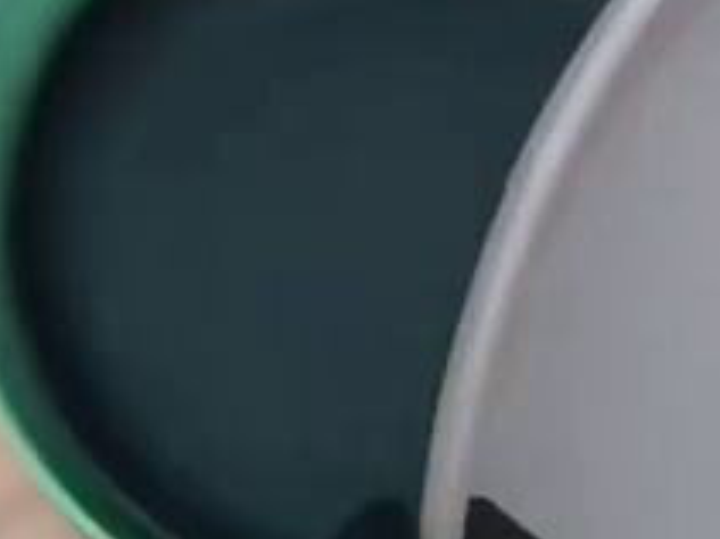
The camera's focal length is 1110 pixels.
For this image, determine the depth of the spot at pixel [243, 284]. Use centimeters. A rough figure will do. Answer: 25 centimeters
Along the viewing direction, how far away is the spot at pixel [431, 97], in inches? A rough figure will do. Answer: 11 inches
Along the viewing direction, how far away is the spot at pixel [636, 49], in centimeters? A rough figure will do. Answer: 11 centimeters
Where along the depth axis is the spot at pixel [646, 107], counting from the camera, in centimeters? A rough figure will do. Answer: 11 centimeters
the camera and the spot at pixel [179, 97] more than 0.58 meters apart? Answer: no
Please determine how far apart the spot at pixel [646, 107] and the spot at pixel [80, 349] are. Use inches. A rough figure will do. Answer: 6 inches
